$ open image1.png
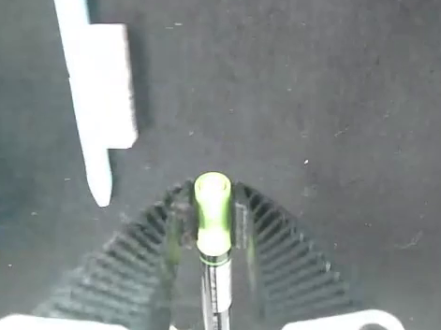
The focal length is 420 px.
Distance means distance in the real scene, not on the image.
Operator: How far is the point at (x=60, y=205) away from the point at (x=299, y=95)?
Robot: Looks like 15.1 cm.
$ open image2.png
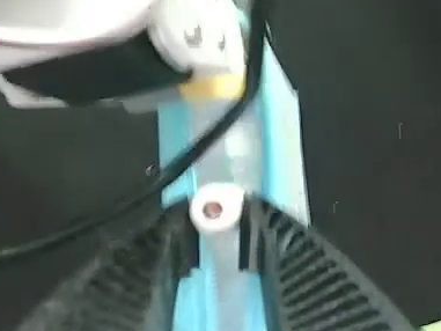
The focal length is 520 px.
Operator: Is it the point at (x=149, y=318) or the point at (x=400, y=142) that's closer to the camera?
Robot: That's the point at (x=149, y=318).
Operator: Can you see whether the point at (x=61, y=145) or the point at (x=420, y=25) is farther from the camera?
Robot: My answer is the point at (x=420, y=25).
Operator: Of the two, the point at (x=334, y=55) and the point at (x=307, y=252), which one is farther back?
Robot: The point at (x=334, y=55), I'd say.
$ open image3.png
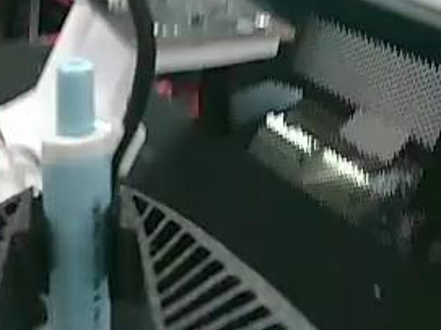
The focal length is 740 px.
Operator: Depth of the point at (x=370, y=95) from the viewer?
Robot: 58.4 cm, roughly.
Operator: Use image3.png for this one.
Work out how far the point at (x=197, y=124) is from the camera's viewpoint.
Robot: It's about 67.0 cm away.
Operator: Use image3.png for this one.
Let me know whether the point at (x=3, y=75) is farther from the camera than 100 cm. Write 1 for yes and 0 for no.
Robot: 0
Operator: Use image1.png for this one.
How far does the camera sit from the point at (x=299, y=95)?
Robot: Roughly 21.6 cm.
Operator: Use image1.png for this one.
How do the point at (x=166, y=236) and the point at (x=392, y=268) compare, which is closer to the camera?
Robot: Closer: the point at (x=166, y=236)
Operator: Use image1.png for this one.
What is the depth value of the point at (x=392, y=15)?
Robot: Roughly 19.6 cm from the viewpoint.
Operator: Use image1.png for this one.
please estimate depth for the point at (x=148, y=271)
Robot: 9.6 cm.
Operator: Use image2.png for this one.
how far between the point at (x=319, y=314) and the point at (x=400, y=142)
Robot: Looks like 32.4 cm.
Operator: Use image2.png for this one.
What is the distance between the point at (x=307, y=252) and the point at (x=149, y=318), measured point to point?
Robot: That's roughly 3.4 cm.
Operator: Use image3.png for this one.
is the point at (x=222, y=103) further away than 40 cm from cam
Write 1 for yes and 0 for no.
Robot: 1
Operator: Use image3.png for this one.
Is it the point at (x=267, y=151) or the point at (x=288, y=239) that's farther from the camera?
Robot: It would be the point at (x=267, y=151).
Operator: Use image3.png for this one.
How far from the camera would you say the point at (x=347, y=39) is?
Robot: 56.5 cm.
